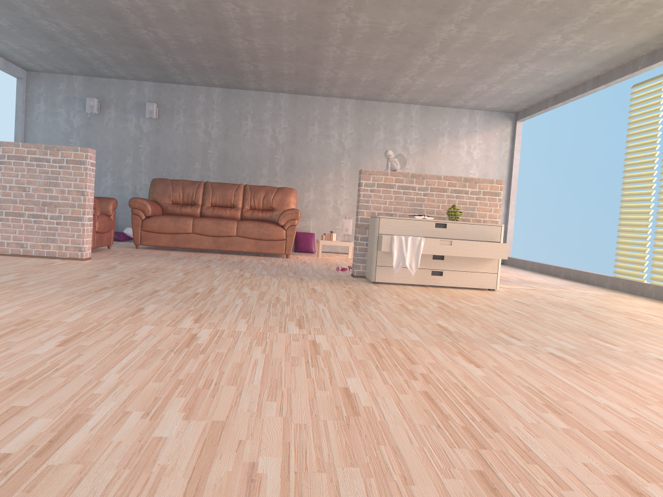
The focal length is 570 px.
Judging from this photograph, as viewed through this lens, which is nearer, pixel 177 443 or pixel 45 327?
pixel 177 443

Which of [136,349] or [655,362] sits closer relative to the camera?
[136,349]

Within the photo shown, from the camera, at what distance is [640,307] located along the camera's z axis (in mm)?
4809

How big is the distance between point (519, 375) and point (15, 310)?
2.36m

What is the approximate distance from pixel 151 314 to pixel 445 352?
1.49 m

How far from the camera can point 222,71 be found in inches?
311

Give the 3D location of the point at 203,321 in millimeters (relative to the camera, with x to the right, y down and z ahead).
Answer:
(-638, 367, 2864)

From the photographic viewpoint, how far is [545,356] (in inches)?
103

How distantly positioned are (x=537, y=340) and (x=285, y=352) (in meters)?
1.41

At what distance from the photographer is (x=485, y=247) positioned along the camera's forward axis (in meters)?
5.00

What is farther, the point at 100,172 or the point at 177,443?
the point at 100,172

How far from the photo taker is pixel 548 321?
367cm

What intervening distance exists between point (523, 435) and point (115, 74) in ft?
27.9

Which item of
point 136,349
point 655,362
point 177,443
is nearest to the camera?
point 177,443

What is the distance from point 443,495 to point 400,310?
8.16 feet

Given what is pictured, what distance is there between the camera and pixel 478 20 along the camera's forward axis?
5.28 metres

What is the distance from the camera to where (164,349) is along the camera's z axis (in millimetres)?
2262

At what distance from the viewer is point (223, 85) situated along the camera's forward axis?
346 inches

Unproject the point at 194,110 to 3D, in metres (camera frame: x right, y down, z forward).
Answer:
(-2.14, -2.16, 8.95)

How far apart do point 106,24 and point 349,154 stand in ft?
13.6

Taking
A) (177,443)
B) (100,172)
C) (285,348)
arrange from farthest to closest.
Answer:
(100,172), (285,348), (177,443)

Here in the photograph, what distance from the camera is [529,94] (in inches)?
315

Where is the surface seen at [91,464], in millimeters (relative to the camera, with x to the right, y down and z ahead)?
(-511, 461, 1223)
